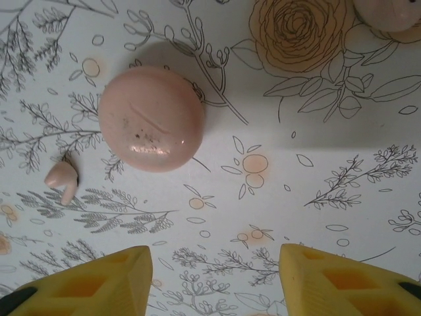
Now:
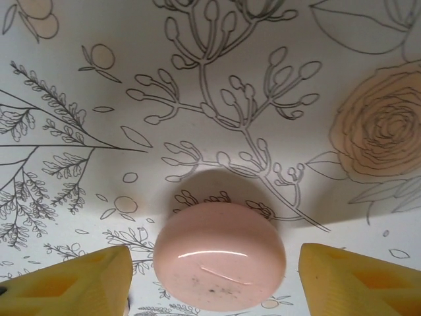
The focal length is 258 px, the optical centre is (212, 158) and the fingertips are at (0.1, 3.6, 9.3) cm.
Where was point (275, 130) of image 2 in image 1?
[208, 11]
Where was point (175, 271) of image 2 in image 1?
[111, 109]
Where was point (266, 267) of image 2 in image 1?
[181, 119]
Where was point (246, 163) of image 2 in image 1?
[186, 40]
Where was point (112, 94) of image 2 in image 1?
out of view
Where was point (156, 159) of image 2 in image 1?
[119, 25]
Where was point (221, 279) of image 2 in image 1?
[146, 122]
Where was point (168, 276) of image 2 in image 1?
[105, 115]
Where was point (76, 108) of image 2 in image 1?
out of view
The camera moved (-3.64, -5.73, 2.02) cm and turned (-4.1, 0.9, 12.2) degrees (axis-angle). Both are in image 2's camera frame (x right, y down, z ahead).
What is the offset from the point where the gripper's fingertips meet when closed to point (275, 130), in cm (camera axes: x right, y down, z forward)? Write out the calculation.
Same point in image 1: (208, 11)
Lens distortion: small
Without the rotation = (208, 11) rotated by (4.1, -0.9, -12.2) degrees = (169, -10)
Parallax in y = -10 - 130 = -140 px
Pixels from centre = -10 - 158 = -168 px
Depth = (focal length * move down - pixels from centre * move ahead) / parallax = (258 * (-5.73) - (-168) * 2.02) / (-140) = (-1478.34 - (-339.36)) / (-140) = -1138.98 / (-140) = 8.1 cm
Right of the camera = (x - centre x) * depth / focal length = (275 - 212) * 8.1 / 258 = 2.0 cm
Down from the camera = (y - centre y) * depth / focal length = (130 - 158) * 8.1 / 258 = -0.9 cm
Offset = (right, down, depth) - fingertips = (2.0, -0.9, 8.1) - (0.1, 3.6, 9.3) = (1.9, -4.5, -1.2) cm
If I closed now, would that point be between the fingertips? no
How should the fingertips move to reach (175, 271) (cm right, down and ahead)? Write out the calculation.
Same point in image 1: (111, 109)
Lens distortion: small
Without the rotation = (111, 109) rotated by (4.1, -0.9, -12.2) degrees = (95, 113)
Parallax in y = 113 - 271 = -158 px
Pixels from centre = 113 - 158 = -45 px
Depth = (focal length * move down - pixels from centre * move ahead) / parallax = (258 * (-5.73) - (-45) * 2.02) / (-158) = (-1478.34 - (-90.9)) / (-158) = -1387.44 / (-158) = 8.8 cm
Right of the camera = (x - centre x) * depth / focal length = (175 - 212) * 8.8 / 258 = -1.3 cm
Down from the camera = (y - centre y) * depth / focal length = (271 - 158) * 8.8 / 258 = 3.9 cm
Offset = (right, down, depth) - fingertips = (-1.3, 3.9, 8.8) - (0.1, 3.6, 9.3) = (-1.4, 0.3, -0.5) cm
If I closed now, would that point be between the fingertips? yes
